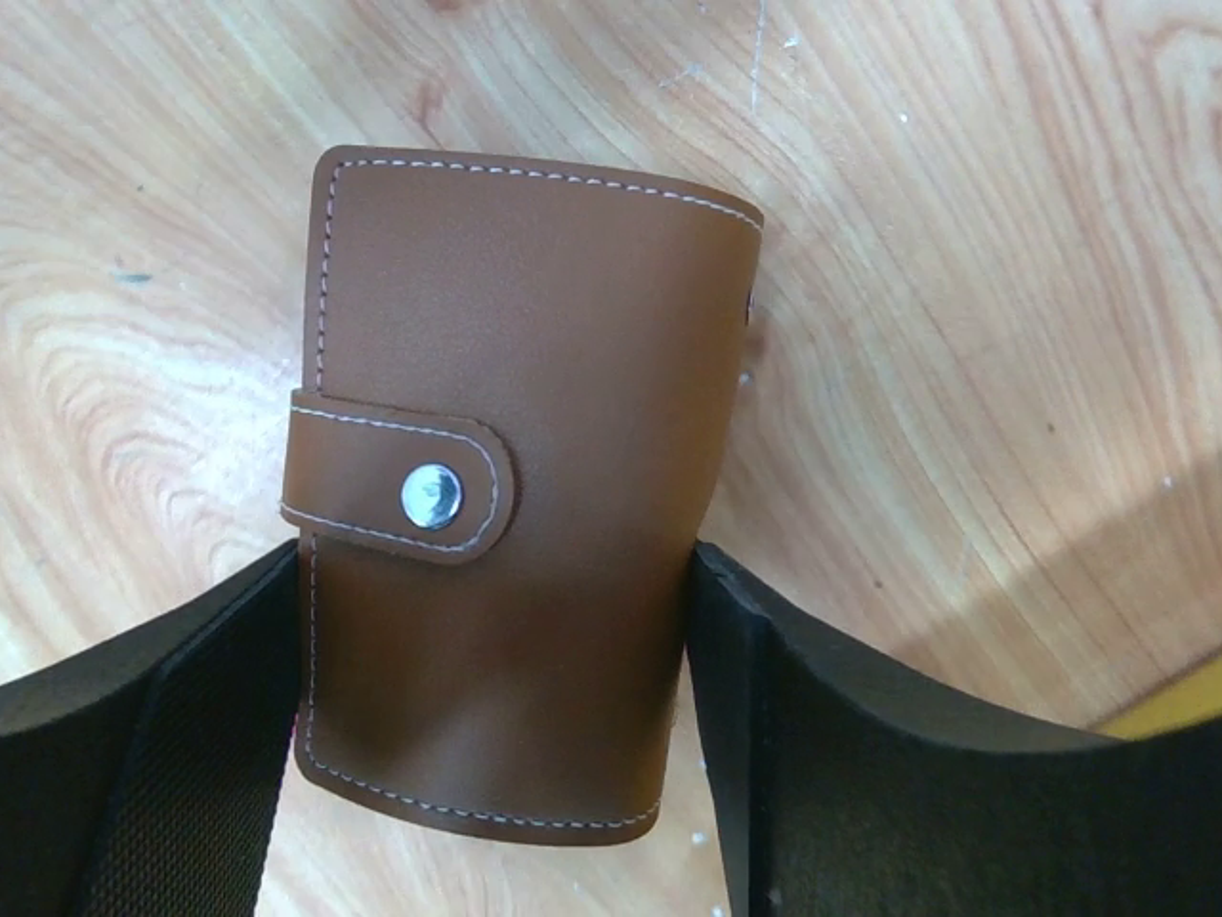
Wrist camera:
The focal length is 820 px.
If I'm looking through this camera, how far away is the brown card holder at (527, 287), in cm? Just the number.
12
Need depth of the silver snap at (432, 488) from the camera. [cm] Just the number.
12
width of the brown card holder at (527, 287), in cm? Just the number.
7
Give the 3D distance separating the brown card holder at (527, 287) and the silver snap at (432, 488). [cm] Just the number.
3
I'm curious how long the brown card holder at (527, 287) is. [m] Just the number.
0.10
